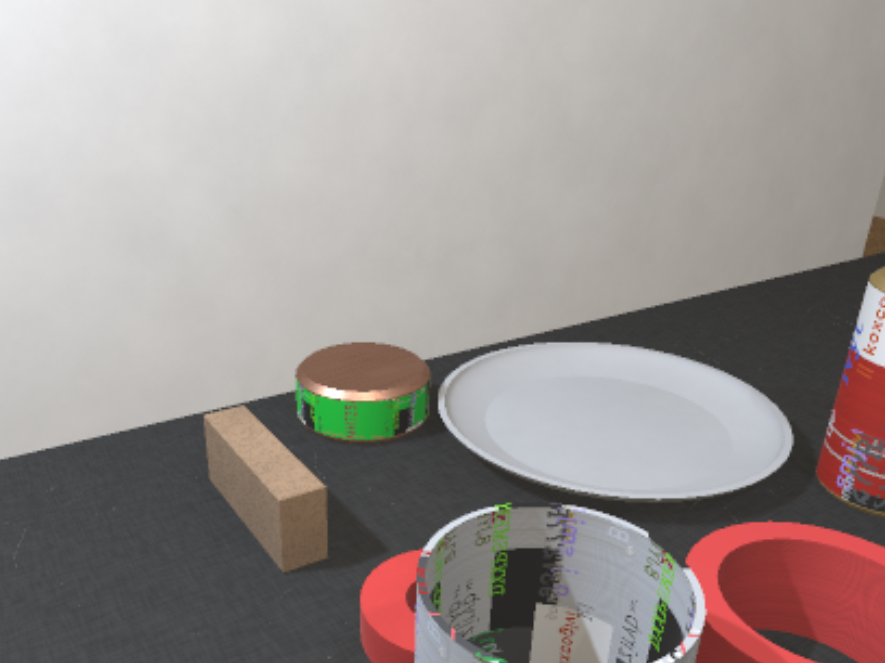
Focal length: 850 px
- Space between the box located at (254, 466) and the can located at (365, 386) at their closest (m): 0.052
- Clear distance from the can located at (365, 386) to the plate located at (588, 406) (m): 0.005
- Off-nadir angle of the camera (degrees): 69
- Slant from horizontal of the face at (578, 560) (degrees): 90
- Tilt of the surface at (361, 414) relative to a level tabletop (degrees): 90
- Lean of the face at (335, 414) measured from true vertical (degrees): 0
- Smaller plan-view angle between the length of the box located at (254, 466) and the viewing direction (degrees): 35
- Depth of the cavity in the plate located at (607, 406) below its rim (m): 0.014
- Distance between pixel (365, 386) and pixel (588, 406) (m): 0.153
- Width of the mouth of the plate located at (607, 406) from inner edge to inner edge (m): 0.202
